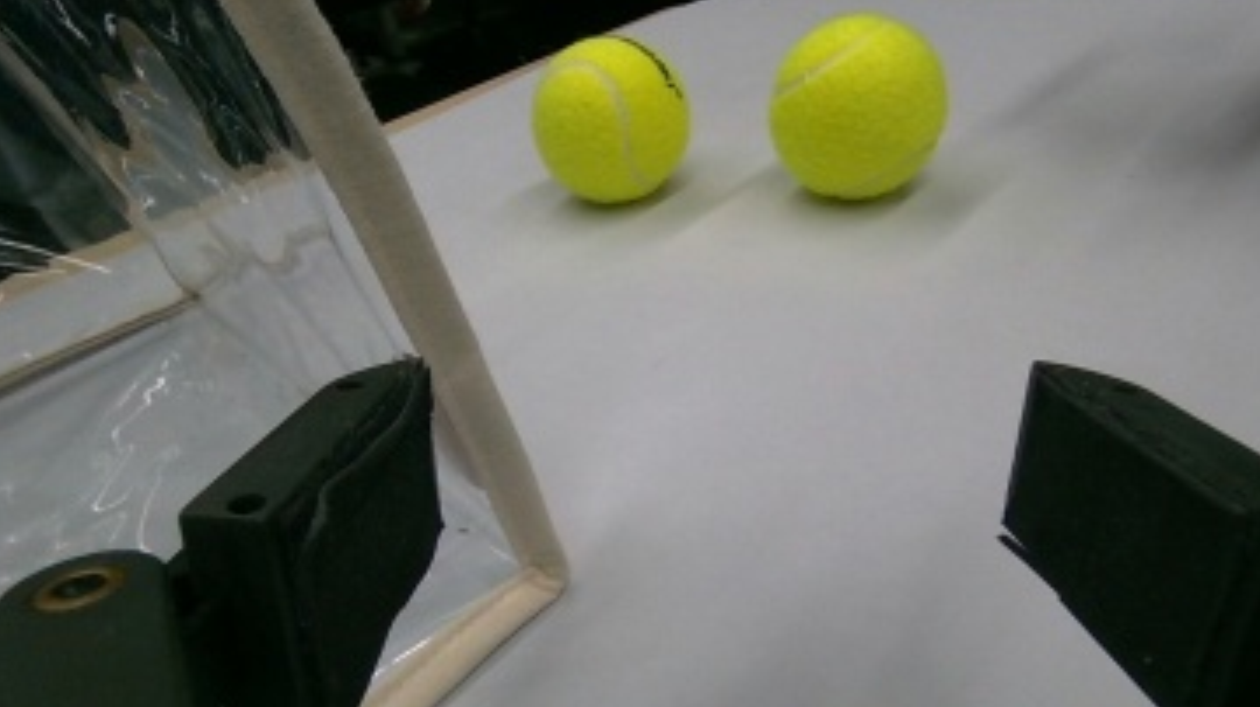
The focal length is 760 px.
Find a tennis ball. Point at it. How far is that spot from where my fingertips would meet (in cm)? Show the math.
Where the fingertips would meet: at (741, 446), depth ≈ 11.2 cm
Tennis ball: at (859, 103), depth ≈ 26.5 cm
Forward = object depth − fingertip depth = 26.5 − 11.2 = 15.3 cm
Right of the fingertips ≈ 5.6 cm
Down from the fingertips ≈ -11.1 cm
Straight-line distance = √(forward² + right² + down²) = √(15.3² + 5.6² + (-11.1)²) = 19.7 cm
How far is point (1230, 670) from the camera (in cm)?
6.8
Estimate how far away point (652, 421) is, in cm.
21.5
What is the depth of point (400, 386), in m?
0.093
